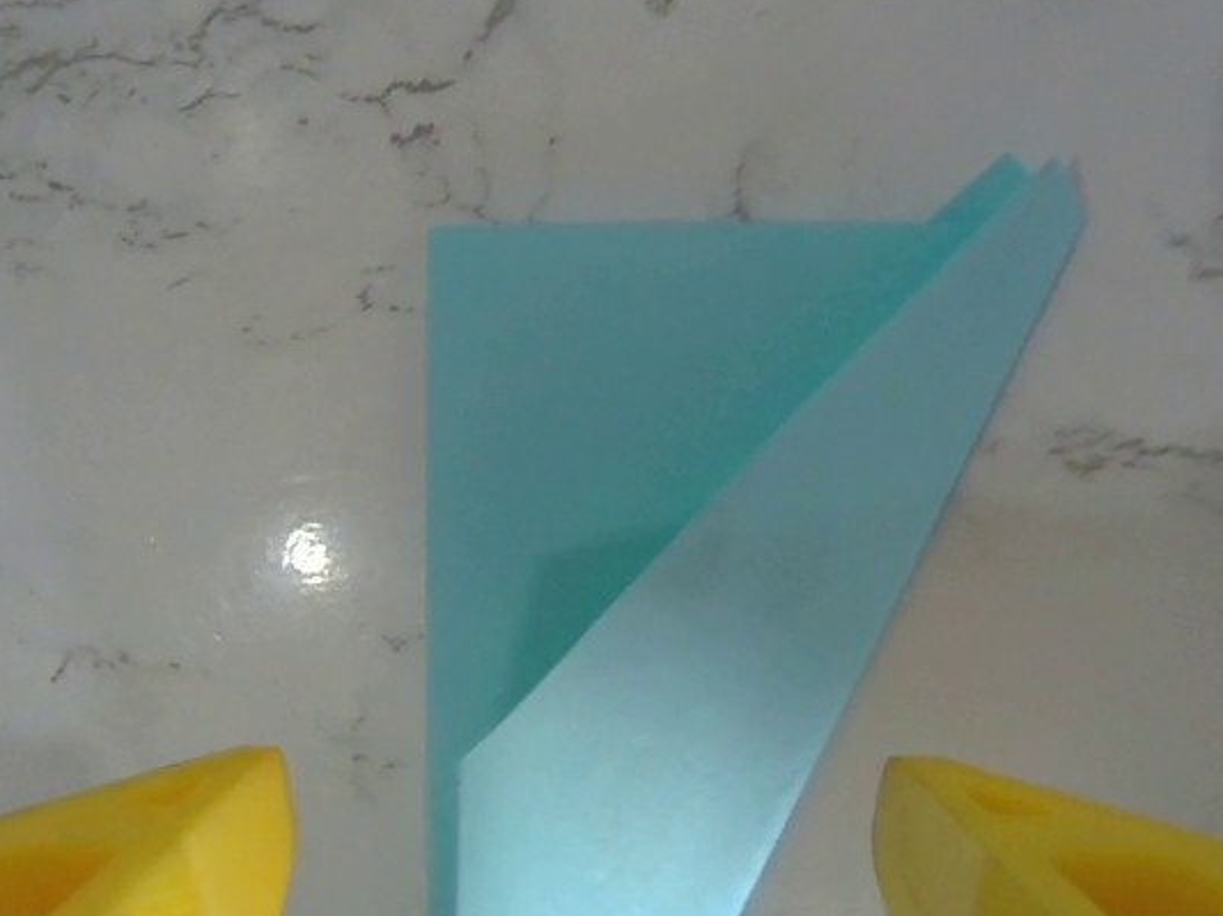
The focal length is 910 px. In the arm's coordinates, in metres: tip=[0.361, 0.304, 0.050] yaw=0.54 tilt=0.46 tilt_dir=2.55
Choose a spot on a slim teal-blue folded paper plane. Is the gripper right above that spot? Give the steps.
Slim teal-blue folded paper plane: at (627, 584)
Spot straight below the gripper: (636, 706)
Offset right in the picture ≈ -0.002 m
Offset up in the picture ≈ 0.016 m
Picture right, in the arm's axes = (cos(yaw), sin(yaw)) = (cos(0.54), sin(0.54)) = (0.858, 0.514)
Picture up, in the arm's axes = (-sin(yaw), cos(yaw)) = (-0.514, 0.858)
Move = offset right × picture right + offset up × picture up = -0.002 × (0.858, 0.514) + 0.016 × (-0.514, 0.858) = (-0.010, 0.013) m
Target = tip + move = (0.361, 0.304) + (-0.010, 0.013) = (0.351, 0.317) m
Distance to move = √((-0.010)² + 0.013²) = 0.016 m
Lined up (within 0.02 m)? 0.016 < 0.02, so yes
